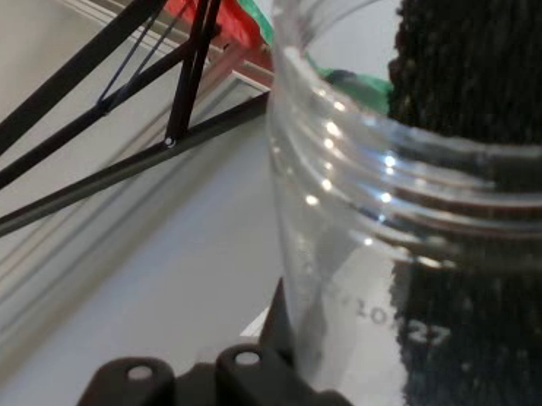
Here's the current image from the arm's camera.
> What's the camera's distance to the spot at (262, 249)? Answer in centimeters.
89.0 centimeters
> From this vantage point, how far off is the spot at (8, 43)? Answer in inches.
65.4 inches
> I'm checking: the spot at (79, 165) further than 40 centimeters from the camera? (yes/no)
yes
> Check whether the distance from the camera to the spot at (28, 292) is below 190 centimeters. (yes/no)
yes
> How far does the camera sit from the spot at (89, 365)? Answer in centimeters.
90.5 centimeters
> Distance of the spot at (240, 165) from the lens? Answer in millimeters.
1002 millimeters
